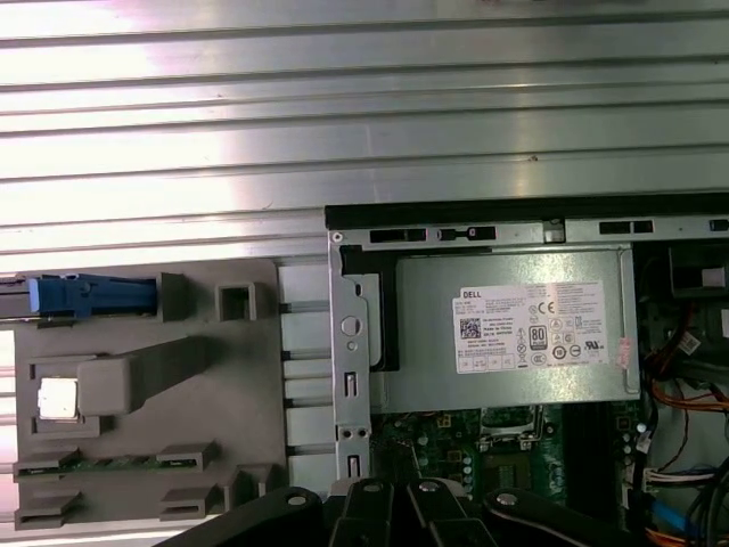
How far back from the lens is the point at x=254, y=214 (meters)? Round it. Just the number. 0.38
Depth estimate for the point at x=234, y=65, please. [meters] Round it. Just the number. 0.39
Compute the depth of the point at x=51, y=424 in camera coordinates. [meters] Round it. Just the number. 0.36
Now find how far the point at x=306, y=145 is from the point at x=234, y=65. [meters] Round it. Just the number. 0.09
